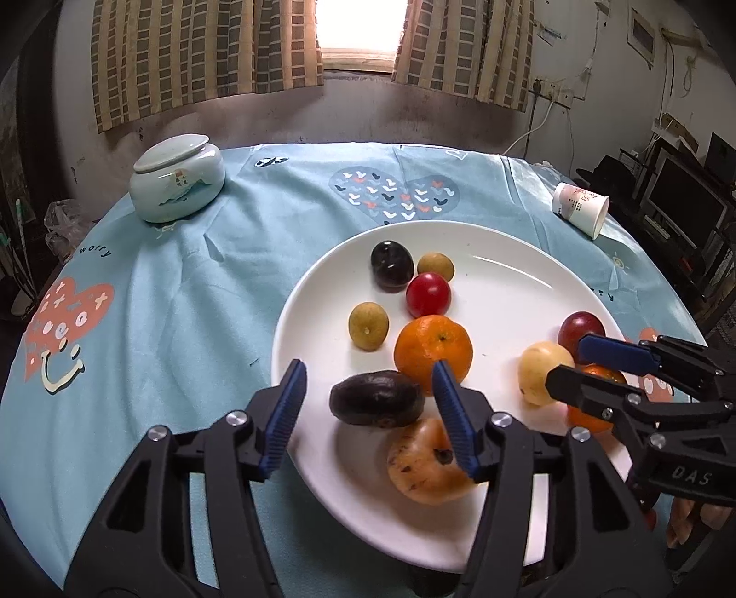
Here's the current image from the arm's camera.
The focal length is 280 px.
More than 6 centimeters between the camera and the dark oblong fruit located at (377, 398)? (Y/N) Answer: Y
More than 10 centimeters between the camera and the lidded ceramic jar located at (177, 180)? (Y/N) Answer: Y
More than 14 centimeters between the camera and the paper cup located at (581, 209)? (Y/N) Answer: Y
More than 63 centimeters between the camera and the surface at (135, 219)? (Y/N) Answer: N
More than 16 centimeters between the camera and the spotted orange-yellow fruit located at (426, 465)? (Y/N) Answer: N
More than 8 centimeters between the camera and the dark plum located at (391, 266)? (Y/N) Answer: Y
